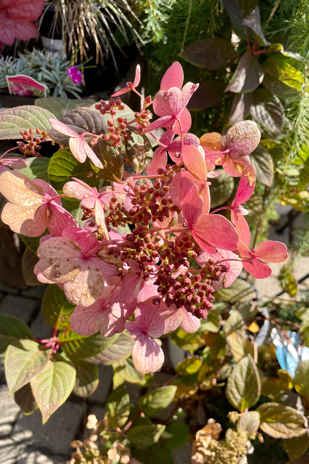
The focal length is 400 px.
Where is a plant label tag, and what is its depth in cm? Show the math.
Location: (26, 86)
Endpoints: (6, 81), (48, 92)
Apparent span = √((48 - 6)² + (92 - 81)²) = 43 px
Real span ≈ 5.7 cm
Distance from the camera = focal length · real span / apparent span = 400 · 5.7 / 43 = 53.0 cm
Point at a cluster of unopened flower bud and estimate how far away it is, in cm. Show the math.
Location: (188, 285)
Endpoints: (160, 269), (214, 298)
Apparent span = √((214 - 160)² + (298 - 269)²) = 61 px
Real span ≈ 3.8 cm
Distance from the camera = focal length · real span / apparent span = 400 · 3.8 / 61 = 24.9 cm
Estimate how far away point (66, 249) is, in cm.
23.9
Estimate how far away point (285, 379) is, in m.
0.52
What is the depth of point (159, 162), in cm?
28.0
